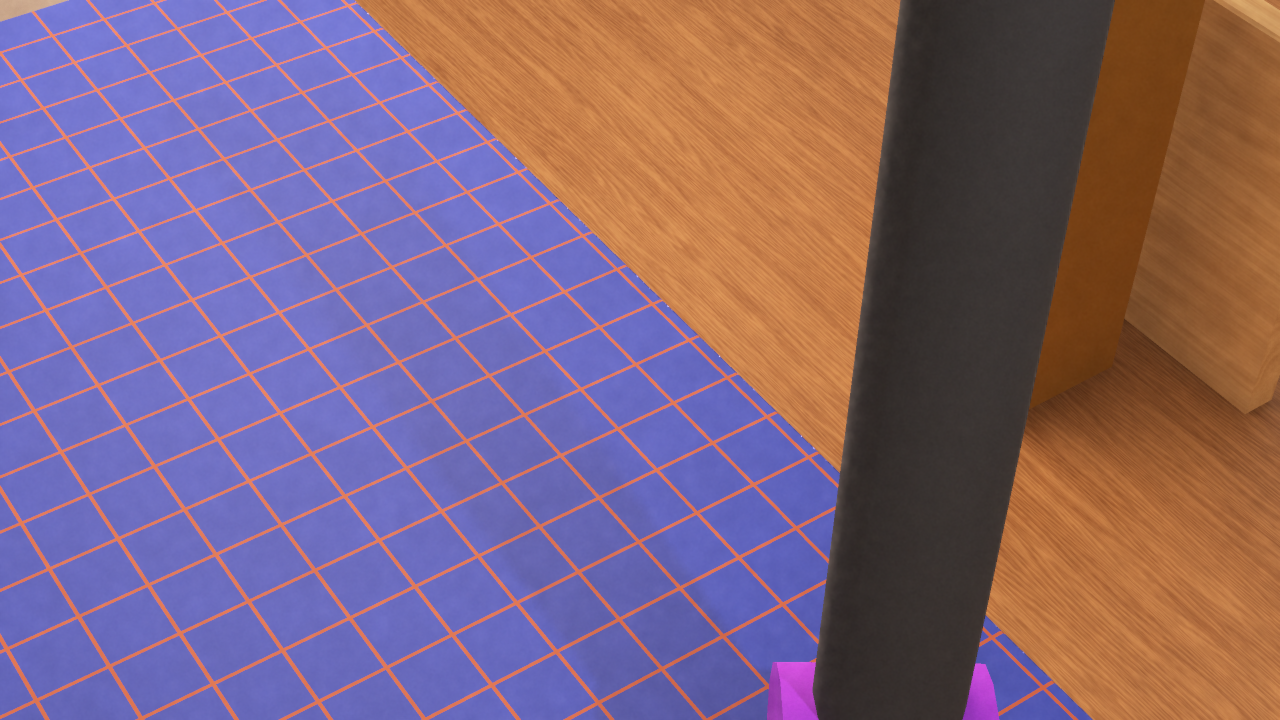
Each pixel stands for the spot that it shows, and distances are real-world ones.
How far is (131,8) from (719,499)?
2.186 ft

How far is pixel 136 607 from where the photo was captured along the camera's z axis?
1112 millimetres

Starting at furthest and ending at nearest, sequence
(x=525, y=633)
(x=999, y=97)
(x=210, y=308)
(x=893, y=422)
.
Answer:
(x=210, y=308)
(x=525, y=633)
(x=893, y=422)
(x=999, y=97)

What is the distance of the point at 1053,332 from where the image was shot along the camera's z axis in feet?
8.086

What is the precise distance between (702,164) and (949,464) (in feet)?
7.227

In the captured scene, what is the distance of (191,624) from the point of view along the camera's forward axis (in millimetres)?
1104

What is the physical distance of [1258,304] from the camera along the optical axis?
2.451m

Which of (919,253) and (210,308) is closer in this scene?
(919,253)

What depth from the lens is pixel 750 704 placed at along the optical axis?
107.3 centimetres

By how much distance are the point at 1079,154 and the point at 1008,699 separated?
19.67 inches

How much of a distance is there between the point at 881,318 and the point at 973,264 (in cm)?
4.9

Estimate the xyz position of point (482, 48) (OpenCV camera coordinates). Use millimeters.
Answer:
(-243, -482, 3104)

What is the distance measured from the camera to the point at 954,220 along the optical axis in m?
0.652

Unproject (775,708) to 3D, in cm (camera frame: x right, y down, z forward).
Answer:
(6.0, 15.5, 89.3)

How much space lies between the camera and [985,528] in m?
0.757

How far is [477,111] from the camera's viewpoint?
2985 millimetres

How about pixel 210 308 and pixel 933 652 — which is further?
pixel 210 308

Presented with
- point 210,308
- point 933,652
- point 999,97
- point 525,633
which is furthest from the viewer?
point 210,308

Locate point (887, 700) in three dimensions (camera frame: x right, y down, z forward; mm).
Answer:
(101, 139, 817)

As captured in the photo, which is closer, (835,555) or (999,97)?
(999,97)

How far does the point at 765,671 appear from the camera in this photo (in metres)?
1.090

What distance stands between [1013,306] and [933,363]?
0.115ft

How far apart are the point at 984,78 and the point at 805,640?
54.7 centimetres
